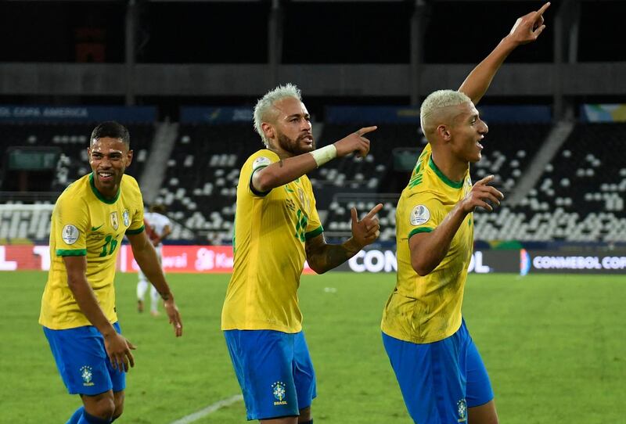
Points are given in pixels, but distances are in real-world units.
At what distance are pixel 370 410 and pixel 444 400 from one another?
9.44 metres

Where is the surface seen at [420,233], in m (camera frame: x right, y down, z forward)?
(0.51, 0.10, 9.65)

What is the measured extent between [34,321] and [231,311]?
81.2ft

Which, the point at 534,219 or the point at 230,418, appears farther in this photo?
the point at 534,219

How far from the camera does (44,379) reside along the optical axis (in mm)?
23031

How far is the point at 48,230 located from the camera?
219ft

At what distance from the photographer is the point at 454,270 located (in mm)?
10312

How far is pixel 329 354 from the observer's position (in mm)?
27203

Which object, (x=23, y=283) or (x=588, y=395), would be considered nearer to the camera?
(x=588, y=395)

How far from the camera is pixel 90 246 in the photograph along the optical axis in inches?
509

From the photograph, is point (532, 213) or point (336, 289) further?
point (532, 213)

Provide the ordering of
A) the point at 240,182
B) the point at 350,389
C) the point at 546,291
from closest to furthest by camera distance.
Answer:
the point at 240,182 < the point at 350,389 < the point at 546,291

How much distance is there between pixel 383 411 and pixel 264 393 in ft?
29.0

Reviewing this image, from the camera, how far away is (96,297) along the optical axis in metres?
12.7

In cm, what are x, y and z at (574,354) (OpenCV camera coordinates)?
(353, 193, 2748)

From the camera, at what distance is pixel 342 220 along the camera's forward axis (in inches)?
3127

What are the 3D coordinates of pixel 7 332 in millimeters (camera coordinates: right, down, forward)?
(-4794, 1884, 31953)

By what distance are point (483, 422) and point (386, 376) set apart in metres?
12.5

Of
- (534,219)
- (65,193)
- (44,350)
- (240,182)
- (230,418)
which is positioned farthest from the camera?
(534,219)

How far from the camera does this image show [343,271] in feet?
217

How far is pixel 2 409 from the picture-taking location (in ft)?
63.9

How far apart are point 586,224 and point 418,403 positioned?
68.1m

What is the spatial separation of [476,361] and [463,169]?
1.19m
